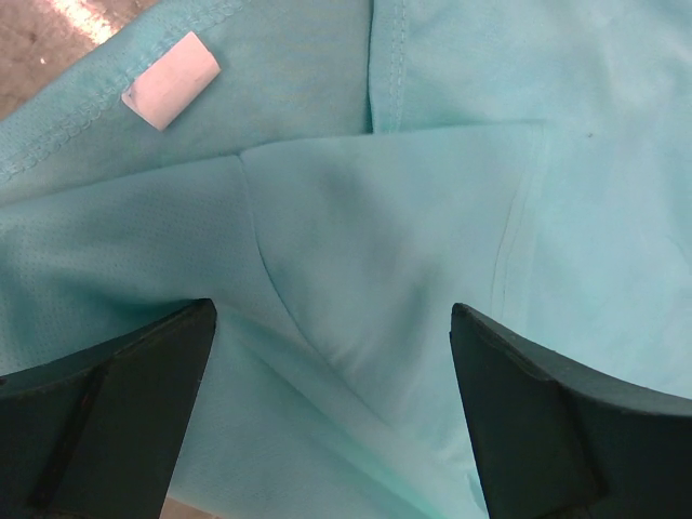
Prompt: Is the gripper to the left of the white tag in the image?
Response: nope

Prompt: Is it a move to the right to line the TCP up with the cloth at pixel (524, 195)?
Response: yep

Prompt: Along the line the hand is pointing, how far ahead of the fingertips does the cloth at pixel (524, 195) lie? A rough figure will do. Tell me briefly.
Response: 7 cm ahead.

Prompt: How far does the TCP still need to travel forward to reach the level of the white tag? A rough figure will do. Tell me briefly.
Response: Approx. 4 cm.

